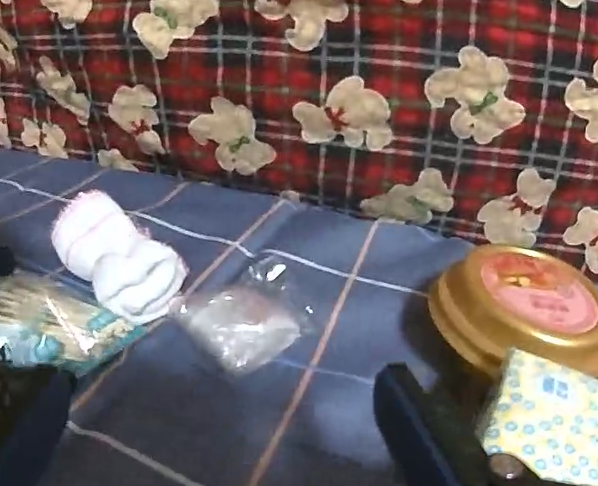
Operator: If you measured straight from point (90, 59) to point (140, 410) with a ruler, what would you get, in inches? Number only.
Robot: 13.3
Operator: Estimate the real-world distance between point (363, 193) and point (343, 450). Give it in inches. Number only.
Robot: 9.5
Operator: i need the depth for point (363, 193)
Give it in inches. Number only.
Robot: 15.6
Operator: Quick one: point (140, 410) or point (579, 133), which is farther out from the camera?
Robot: point (579, 133)
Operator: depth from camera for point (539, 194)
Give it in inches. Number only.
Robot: 13.9
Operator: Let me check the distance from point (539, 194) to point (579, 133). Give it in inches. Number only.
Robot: 2.4
